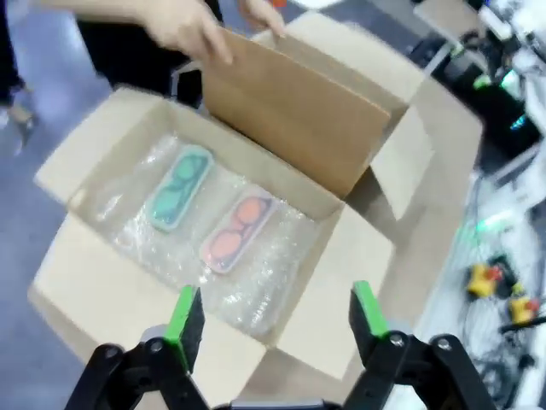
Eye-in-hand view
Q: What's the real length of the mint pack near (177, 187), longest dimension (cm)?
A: 16.1 cm
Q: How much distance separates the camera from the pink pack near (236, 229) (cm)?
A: 53.6 cm
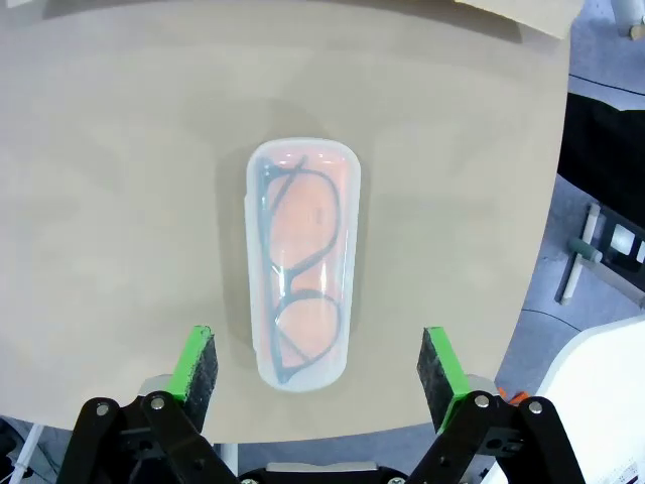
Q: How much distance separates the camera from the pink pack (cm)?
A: 22.8 cm
